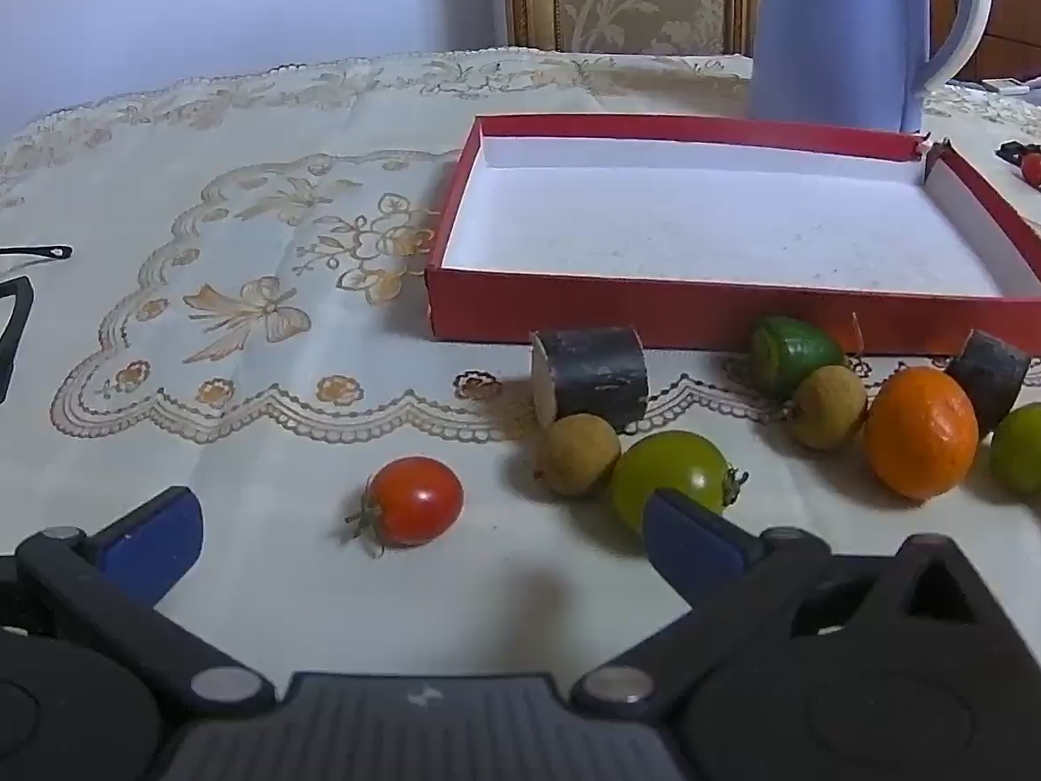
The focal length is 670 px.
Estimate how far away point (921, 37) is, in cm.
35.2
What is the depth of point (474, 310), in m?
0.26
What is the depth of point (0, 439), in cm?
24.6
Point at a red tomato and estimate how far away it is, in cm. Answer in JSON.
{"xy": [415, 499], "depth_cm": 18.7}
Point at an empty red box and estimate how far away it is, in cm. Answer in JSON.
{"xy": [748, 311], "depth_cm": 23.4}
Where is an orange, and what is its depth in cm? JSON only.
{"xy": [922, 430], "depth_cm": 16.3}
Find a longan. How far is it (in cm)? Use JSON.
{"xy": [576, 452], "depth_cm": 19.1}
